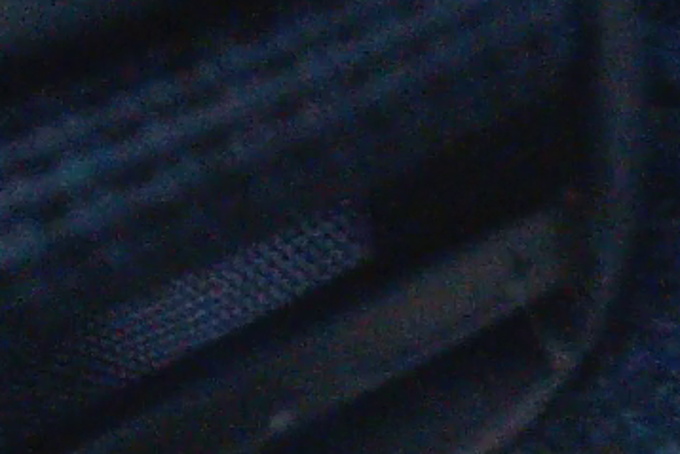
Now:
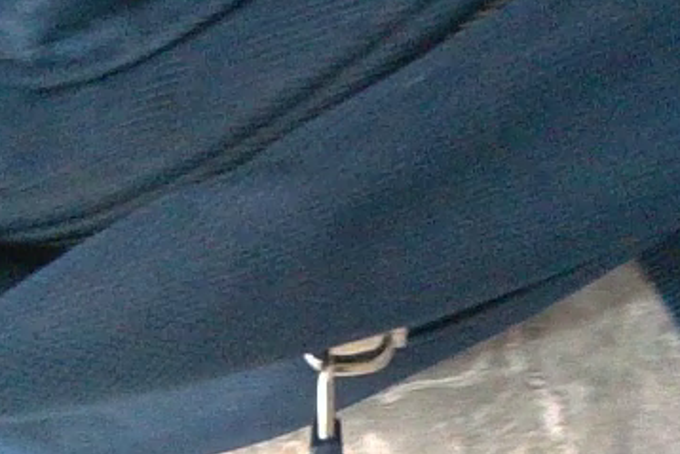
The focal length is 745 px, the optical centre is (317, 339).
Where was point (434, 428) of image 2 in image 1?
out of view
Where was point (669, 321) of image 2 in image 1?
out of view
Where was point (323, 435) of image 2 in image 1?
moved
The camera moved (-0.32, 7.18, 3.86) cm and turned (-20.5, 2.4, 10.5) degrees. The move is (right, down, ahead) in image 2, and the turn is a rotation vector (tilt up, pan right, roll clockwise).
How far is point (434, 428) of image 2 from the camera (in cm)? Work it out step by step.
In image 1: out of view, so can't triangulate
Depth ≈ 13.1 cm
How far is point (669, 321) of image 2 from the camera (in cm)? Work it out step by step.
In image 1: out of view, so can't triangulate
Depth ≈ 11.9 cm
